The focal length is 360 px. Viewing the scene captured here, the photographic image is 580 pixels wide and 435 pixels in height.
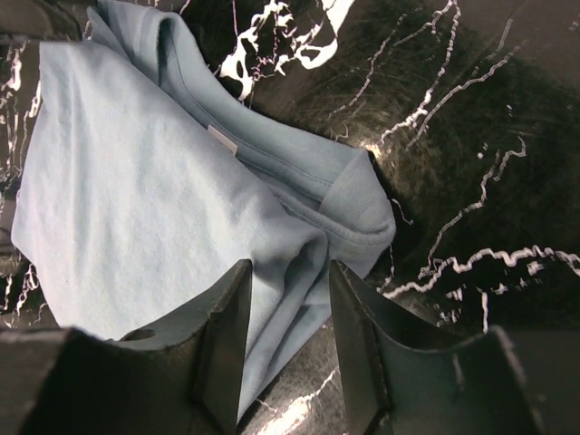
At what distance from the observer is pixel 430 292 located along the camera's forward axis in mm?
150

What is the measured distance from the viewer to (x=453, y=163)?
141 millimetres

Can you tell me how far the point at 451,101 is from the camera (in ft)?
0.457

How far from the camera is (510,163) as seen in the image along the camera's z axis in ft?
0.427

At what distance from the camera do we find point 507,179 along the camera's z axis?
131mm

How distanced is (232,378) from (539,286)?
4.44 inches

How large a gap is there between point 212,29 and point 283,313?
0.165m

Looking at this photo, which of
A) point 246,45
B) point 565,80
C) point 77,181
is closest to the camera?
point 565,80

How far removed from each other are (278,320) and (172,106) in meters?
0.127

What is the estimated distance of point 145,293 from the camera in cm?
20.5

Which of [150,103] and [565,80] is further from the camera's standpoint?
[150,103]

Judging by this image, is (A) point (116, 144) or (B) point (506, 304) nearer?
(B) point (506, 304)

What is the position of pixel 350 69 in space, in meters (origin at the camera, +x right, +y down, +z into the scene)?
(0.026, -0.069, 0.161)

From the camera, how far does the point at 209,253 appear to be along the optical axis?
0.174 metres

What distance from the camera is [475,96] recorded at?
0.442ft

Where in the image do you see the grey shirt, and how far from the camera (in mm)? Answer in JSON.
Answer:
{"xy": [136, 208], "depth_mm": 203}

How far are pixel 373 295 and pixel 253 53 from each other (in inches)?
5.89

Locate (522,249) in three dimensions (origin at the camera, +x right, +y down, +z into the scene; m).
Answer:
(0.085, 0.010, 0.130)
